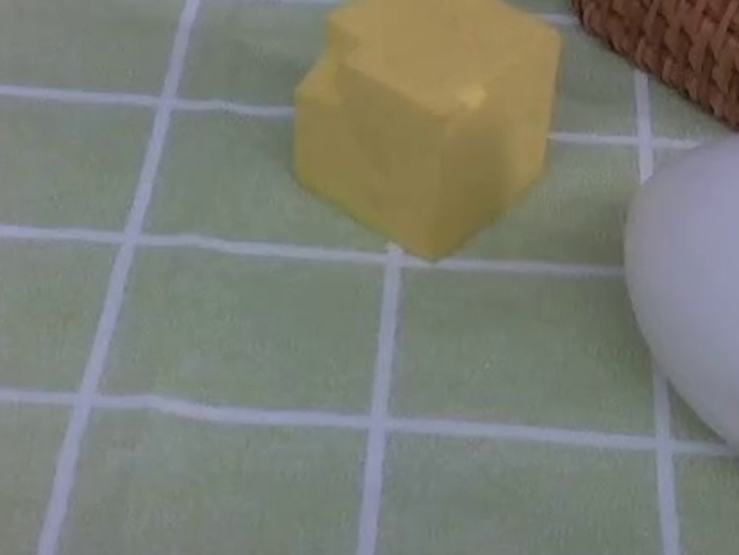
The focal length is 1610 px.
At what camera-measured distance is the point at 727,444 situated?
0.26 m

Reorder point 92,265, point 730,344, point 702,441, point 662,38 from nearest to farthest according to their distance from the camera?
point 730,344
point 702,441
point 92,265
point 662,38

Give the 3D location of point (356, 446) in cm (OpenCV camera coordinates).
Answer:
(-0.2, 2.7, 25.8)

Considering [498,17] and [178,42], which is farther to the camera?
[178,42]

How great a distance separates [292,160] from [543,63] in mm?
55

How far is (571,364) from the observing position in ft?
0.89

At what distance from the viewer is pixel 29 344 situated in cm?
27.2

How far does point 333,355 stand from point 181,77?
0.08 meters

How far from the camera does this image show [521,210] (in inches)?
11.77

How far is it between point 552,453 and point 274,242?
0.07 m

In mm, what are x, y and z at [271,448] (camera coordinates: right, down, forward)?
(-15, 27, 258)

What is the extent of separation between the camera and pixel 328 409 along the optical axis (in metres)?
0.26

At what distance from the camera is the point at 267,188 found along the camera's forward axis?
301 mm

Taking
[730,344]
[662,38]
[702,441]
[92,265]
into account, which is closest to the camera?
[730,344]

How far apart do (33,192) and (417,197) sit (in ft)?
0.23

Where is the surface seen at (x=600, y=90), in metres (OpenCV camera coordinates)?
(0.047, -0.038, 0.326)

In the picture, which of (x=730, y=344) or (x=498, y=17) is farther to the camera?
(x=498, y=17)

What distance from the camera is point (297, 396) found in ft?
0.87

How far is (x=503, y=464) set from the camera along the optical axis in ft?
0.84

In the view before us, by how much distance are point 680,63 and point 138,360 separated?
4.87 inches

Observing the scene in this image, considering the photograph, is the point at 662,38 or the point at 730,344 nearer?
the point at 730,344

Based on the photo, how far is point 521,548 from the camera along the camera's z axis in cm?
24.5

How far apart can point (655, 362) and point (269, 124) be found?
9.2cm
